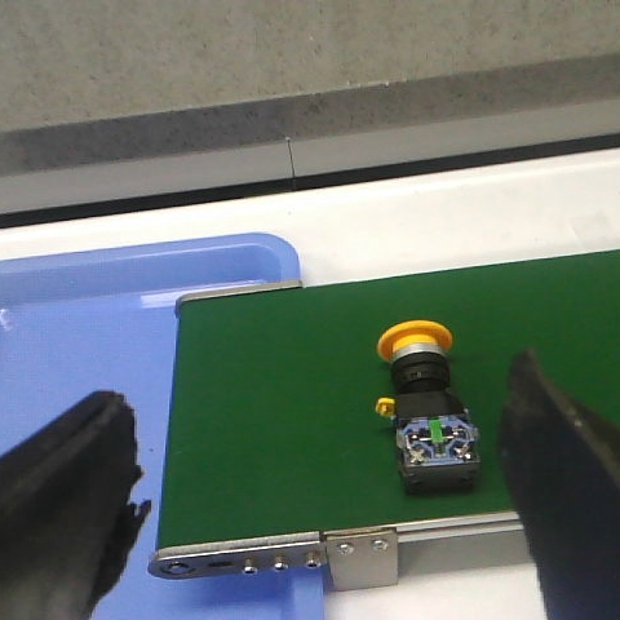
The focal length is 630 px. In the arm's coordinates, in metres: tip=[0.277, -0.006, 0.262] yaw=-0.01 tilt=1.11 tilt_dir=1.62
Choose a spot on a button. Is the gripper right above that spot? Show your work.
Button: pixel (426, 413)
Going straight down, the gripper lands: below the image
Error right in the image ≈ 0.039 m
Error up in the image ≈ 0.104 m
Image right, in the arm's axes = (cos(yaw), sin(yaw)) = (cos(-0.01), sin(-0.01)) = (1.000, -0.010)
Image up, in the arm's axes = (-sin(yaw), cos(yaw)) = (0.010, 1.000)
Move = error right × image right + error up × image up = 0.039 × (1.000, -0.010) + 0.104 × (0.010, 1.000) = (0.040, 0.104) m
Goal = tip + move = (0.277, -0.006) + (0.040, 0.104) = (0.317, 0.098) m
Distance to move = √(0.040² + 0.104²) = 0.111 m
Lined up (within 0.02 m)? 0.111 ≥ 0.02, so no
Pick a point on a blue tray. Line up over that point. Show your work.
Blue tray: pixel (47, 350)
Going straight down, the gripper lands: below the image
Error right in the image ≈ -0.216 m
Error up in the image ≈ 0.224 m
Image right, in the arm's axes = (cos(yaw), sin(yaw)) = (cos(-0.01), sin(-0.01)) = (1.000, -0.010)
Image up, in the arm's axes = (-sin(yaw), cos(yaw)) = (0.010, 1.000)
Move = error right × image right + error up × image up = -0.216 × (1.000, -0.010) + 0.224 × (0.010, 1.000) = (-0.214, 0.226) m
Goal = tip + move = (0.277, -0.006) + (-0.214, 0.226) = (0.063, 0.220) m
Distance to move = √((-0.214)² + 0.226²) = 0.311 m
Lined up before the move (within 0.02 m)? 0.311 ≥ 0.02, so no
